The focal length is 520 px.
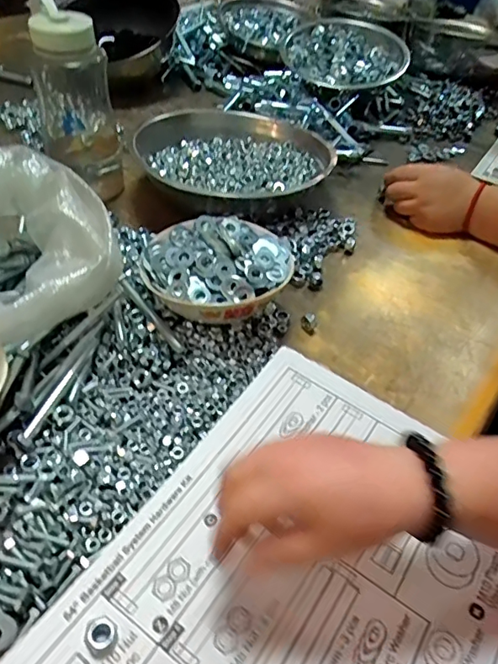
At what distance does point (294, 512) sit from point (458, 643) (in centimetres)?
15.0

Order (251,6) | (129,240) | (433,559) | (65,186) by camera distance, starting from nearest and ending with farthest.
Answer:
(433,559), (65,186), (129,240), (251,6)

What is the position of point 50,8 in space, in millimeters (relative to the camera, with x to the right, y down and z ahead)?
(-215, -352, 565)

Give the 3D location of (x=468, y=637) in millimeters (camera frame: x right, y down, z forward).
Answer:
(132, 184, 313)

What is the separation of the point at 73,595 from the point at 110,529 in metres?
0.06

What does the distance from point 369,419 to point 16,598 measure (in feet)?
0.90

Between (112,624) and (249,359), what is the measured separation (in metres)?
0.24

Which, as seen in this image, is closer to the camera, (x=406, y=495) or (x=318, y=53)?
(x=406, y=495)

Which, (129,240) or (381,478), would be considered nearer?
(381,478)

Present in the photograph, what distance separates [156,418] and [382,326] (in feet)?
0.82

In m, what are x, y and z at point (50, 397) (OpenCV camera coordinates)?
(-0.165, 0.054, 0.431)

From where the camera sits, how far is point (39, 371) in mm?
464

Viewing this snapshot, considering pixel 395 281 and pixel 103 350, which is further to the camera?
pixel 395 281

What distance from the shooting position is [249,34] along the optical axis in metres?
0.98

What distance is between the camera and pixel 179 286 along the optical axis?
46.0cm

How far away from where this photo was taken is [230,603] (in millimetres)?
318

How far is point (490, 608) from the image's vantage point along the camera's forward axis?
1.067 feet

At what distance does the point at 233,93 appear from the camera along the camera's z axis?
92.4 cm

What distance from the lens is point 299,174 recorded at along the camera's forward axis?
2.255ft

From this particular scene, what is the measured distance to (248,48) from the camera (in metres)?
1.02

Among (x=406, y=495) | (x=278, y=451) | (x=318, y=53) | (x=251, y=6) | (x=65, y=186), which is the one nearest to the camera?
(x=406, y=495)

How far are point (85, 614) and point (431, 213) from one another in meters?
0.57

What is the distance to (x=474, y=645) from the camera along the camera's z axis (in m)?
0.31
